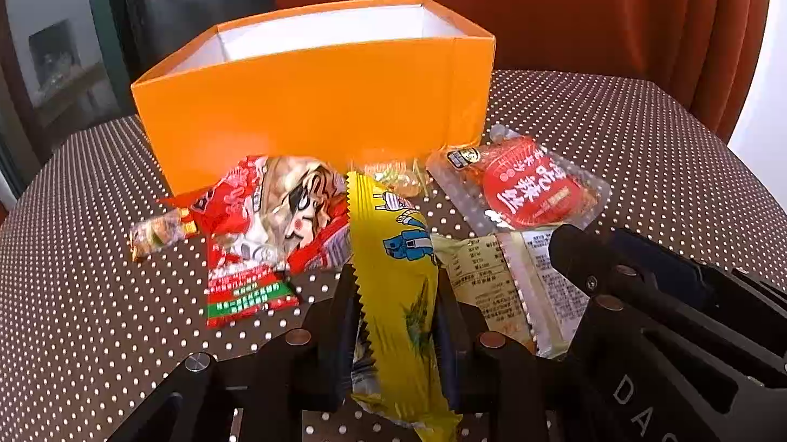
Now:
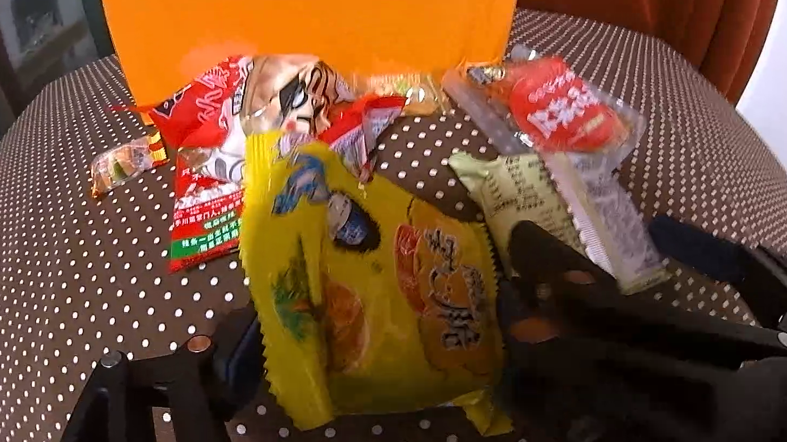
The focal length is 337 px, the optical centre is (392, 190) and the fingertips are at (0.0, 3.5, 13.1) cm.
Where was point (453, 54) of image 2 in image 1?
[436, 139]
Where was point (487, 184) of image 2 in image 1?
[452, 262]
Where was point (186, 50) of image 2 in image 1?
[209, 138]
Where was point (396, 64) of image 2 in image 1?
[386, 151]
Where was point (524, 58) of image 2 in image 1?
[502, 135]
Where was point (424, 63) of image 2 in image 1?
[412, 148]
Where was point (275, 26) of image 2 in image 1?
[283, 121]
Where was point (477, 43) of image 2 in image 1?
[456, 128]
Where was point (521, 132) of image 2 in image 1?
[491, 210]
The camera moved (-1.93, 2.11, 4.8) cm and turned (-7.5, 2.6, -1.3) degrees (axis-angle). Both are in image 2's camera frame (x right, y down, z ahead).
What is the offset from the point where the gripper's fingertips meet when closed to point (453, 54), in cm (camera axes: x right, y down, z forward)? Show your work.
In image 1: (436, 139)
Lens distortion: too large to triangulate
Depth ≈ 24.3 cm
Right of the camera ≈ 4.7 cm
Down from the camera ≈ -10.5 cm
From the fingertips = (right, down, depth) - fingertips = (4.7, -10.5, 24.3) - (0.0, 3.5, 13.1) = (4.7, -14.0, 11.2) cm
Between the fingers? no
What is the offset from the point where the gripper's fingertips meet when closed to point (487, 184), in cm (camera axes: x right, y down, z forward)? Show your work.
In image 1: (452, 262)
Lens distortion: small
With the camera's turn undone = (452, 262) rotated by (7.5, -2.6, 1.3) degrees = (434, 218)
Shift in x = 434 - 487 = -53 px
Pixels from centre = 434 - 392 = 42 px
Depth = (focal length · move right - pixels from centre · move ahead) / shift = (337 · (-1.93) - 42 · 4.8) / (-53) = (-650.41 - 201.6) / (-53) = -852.01 / (-53) = 16.1 cm
Right of the camera ≈ 4.7 cm
Down from the camera ≈ -0.3 cm
From the fingertips = (right, down, depth) - fingertips = (4.7, -0.3, 16.1) - (0.0, 3.5, 13.1) = (4.7, -3.8, 3.0) cm
Between the fingers? no
